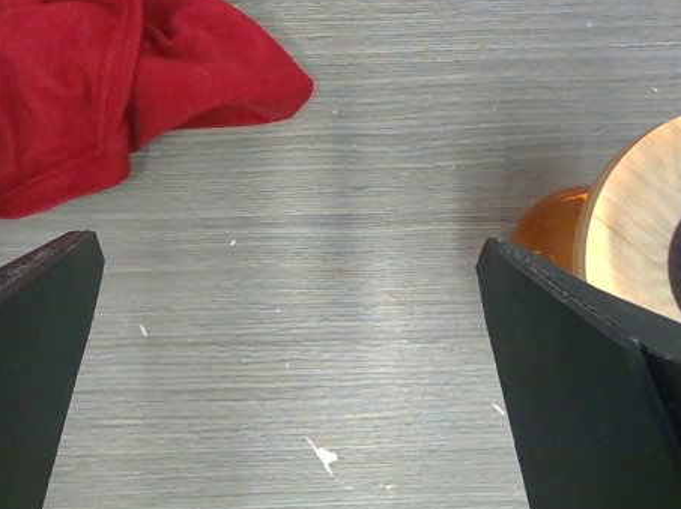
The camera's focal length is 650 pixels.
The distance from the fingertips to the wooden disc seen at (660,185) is 0.155 m.
